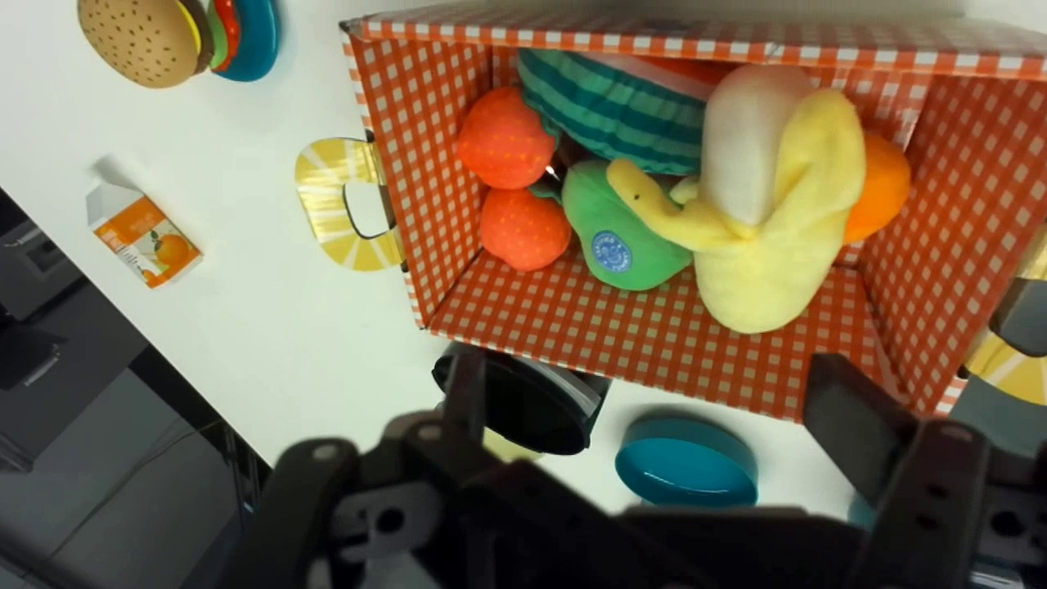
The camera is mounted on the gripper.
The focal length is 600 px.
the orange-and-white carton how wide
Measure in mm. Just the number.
54

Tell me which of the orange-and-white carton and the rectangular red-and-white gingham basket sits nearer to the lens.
rectangular red-and-white gingham basket

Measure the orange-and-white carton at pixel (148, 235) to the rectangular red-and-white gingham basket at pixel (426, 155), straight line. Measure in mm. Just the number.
368

